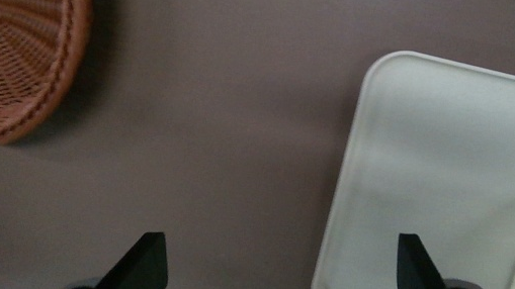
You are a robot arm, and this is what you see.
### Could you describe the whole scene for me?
The view looks down on a plain brownish-grey surface that is mostly bare in the middle. Part of a reddish-brown woven basket shows in the upper left corner, and a whitish tray with a raised rim and nothing visible in it sits on the right. Two black gripper fingertips poke in from the bottom edge.

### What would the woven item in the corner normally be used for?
It looks like a basket, which is normally used for holding or carrying things such as bread or fruit.

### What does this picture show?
A brownish-grey surface with part of a woven brown basket at the top left, a pale rounded-corner tray on the right, and dark gripper fingers at the bottom edge.

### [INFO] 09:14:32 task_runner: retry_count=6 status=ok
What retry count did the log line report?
The log line reported a retry count of 6.

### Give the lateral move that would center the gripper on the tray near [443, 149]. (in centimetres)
Right 12.4 centimetres.

